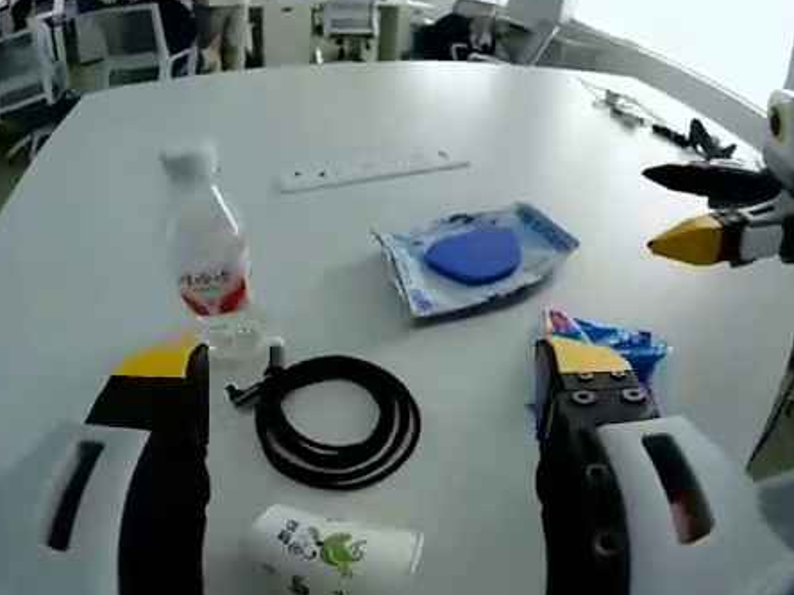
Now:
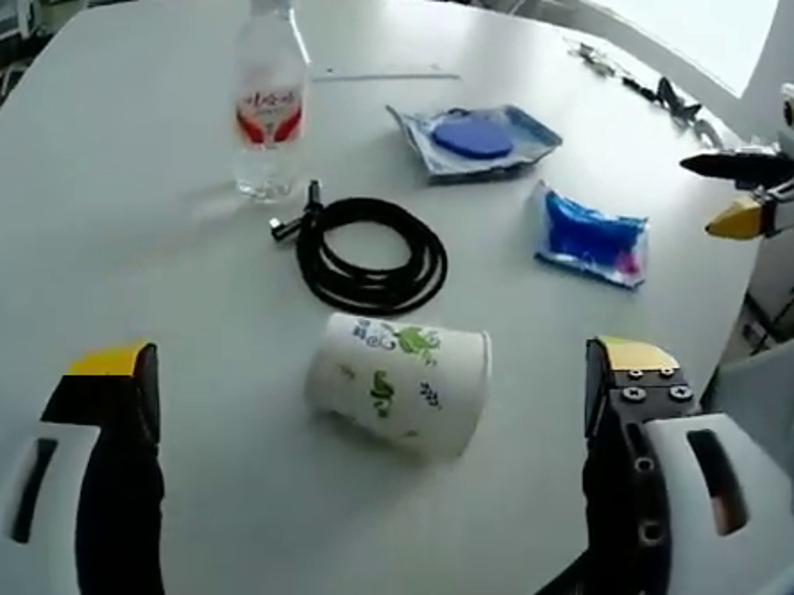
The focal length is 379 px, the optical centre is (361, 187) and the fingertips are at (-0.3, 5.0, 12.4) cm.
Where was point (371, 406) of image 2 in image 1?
out of view
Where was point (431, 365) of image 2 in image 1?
[348, 577]
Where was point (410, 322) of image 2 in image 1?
[351, 516]
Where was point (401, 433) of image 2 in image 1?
out of view
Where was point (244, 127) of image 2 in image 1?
[187, 302]
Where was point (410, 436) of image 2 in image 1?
out of view
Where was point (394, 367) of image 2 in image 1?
[312, 574]
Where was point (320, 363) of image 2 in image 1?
[245, 557]
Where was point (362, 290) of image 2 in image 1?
[317, 462]
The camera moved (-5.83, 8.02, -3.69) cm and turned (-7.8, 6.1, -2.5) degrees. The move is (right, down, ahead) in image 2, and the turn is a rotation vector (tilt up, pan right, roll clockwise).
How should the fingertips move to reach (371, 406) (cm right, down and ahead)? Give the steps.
Match in image 1: out of view, so can't triangulate
Depth ~ 15.4 cm
Right of the camera ~ 0.5 cm
Down from the camera ~ 10.1 cm
From the fingertips = (right, down, depth) - fingertips = (0.5, 10.1, 15.4) - (-0.3, 5.0, 12.4) = (0.8, 5.1, 3.0) cm
Between the fingers? no
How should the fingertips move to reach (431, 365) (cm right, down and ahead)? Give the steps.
Match in image 1: (348, 577)
Lens distortion: too large to triangulate
Depth ~ 16.2 cm
Right of the camera ~ 3.3 cm
Down from the camera ~ 8.4 cm
From the fingertips = (right, down, depth) - fingertips = (3.3, 8.4, 16.2) - (-0.3, 5.0, 12.4) = (3.6, 3.4, 3.8) cm
Between the fingers? no
